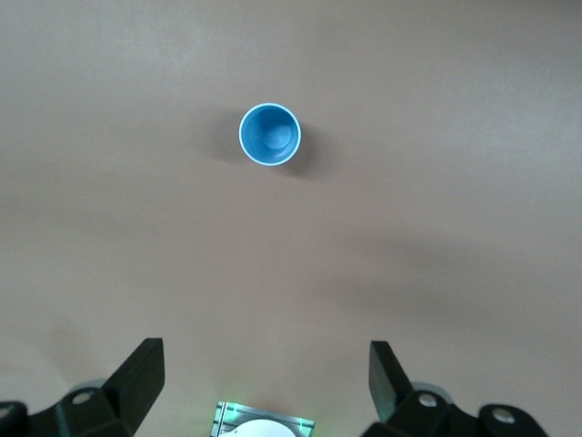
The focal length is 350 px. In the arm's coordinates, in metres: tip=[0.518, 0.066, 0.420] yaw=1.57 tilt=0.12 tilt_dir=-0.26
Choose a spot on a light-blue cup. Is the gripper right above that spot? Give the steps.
Light-blue cup: pixel (269, 131)
Where the gripper would land: (292, 196)
Offset right in the image ≈ -0.034 m
Offset up in the image ≈ 0.103 m
Image right, in the arm's axes = (cos(yaw), sin(yaw)) = (cos(1.57), sin(1.57)) = (0.001, 1.000)
Image up, in the arm's axes = (-sin(yaw), cos(yaw)) = (-1.000, 0.001)
Move = offset right × image right + offset up × image up = -0.034 × (0.001, 1.000) + 0.103 × (-1.000, 0.001) = (-0.103, -0.034) m
New position = tip + move = (0.518, 0.066) + (-0.103, -0.034) = (0.415, 0.032) m
Length of the move = √((-0.103)² + (-0.034)²) = 0.108 m
Lined up (within 0.02 m)? 0.108 ≥ 0.02, so no
